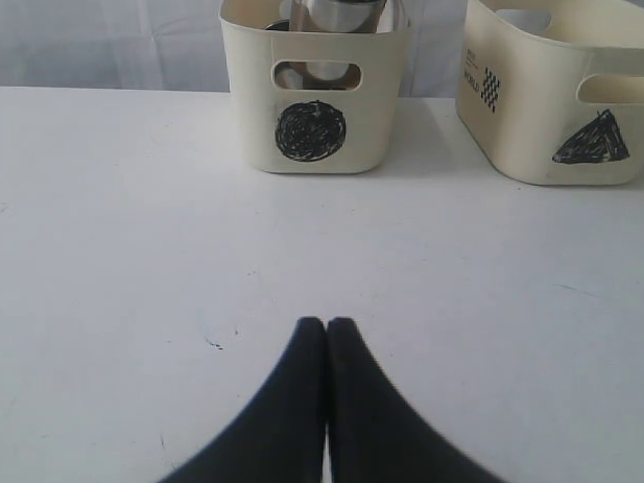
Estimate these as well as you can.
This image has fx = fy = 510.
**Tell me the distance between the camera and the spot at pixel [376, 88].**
45.4 cm

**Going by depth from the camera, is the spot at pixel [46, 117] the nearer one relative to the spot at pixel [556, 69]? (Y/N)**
N

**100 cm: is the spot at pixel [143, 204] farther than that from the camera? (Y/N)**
N

